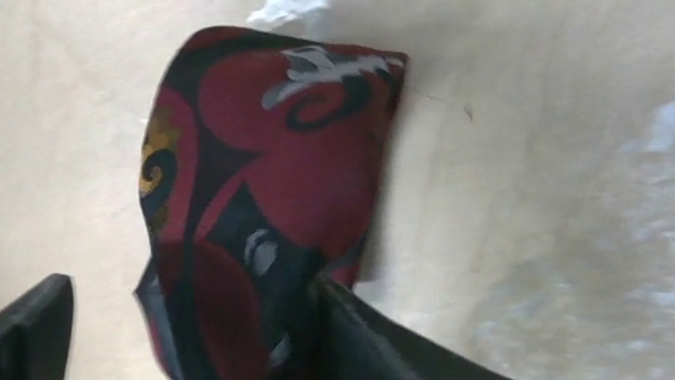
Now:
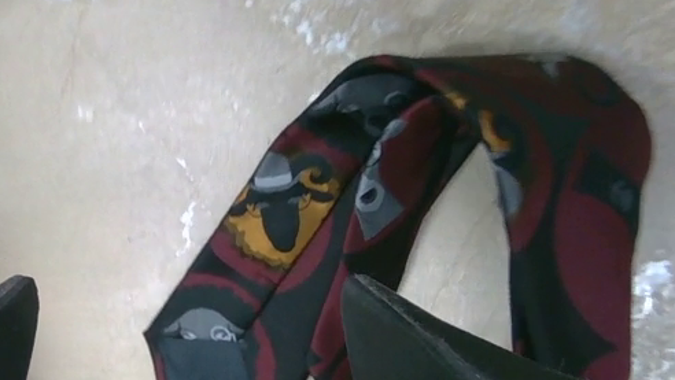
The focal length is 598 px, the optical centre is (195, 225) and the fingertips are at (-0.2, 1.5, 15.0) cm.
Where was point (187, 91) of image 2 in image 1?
[136, 46]
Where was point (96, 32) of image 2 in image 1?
[50, 12]
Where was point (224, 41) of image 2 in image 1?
out of view
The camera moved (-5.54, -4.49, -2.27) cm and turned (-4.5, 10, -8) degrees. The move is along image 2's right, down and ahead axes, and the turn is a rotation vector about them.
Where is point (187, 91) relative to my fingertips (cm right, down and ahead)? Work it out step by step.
In image 1: (136, 46)
Lens distortion: small
Corrected for the turn = (136, 46) rotated by (4.5, -10, 8) degrees = (56, -27)
Disparity in x = 56 - 187 = -131 px
Pixels from centre = 56 - 195 = -139 px
Depth = (focal length · move right - pixels from centre · move ahead) / disparity = (598 · (-5.54) - (-139) · (-2.27)) / (-131) = (-3312.92 - 315.53) / (-131) = -3628.45 / (-131) = 27.7 cm
Right of the camera = (x - centre x) · depth / focal length = (187 - 195) · 27.7 / 598 = -0.4 cm
Down from the camera = (y - centre y) · depth / focal length = (91 - 225) · 27.7 / 598 = -6.2 cm
Offset = (right, down, depth) - fingertips = (-0.4, -6.2, 27.7) - (-0.2, 1.5, 15.0) = (-0.2, -7.7, 12.7) cm
Is that point where the fingertips would close? no
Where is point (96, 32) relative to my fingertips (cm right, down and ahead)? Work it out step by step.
In image 1: (50, 12)
Lens distortion: small
Corrected for the turn = (50, 12) rotated by (4.5, -10, 8) degrees = (-35, -84)
Disparity in x = -35 - 96 = -131 px
Pixels from centre = -35 - 195 = -230 px
Depth = (focal length · move right - pixels from centre · move ahead) / disparity = (598 · (-5.54) - (-230) · (-2.27)) / (-131) = (-3312.92 - 522.1) / (-131) = -3835.02 / (-131) = 29.3 cm
Right of the camera = (x - centre x) · depth / focal length = (96 - 195) · 29.3 / 598 = -4.9 cm
Down from the camera = (y - centre y) · depth / focal length = (32 - 225) · 29.3 / 598 = -9.5 cm
Offset = (right, down, depth) - fingertips = (-4.9, -9.5, 29.3) - (-0.2, 1.5, 15.0) = (-4.7, -11.0, 14.3) cm
Is that point where the fingertips would close? no
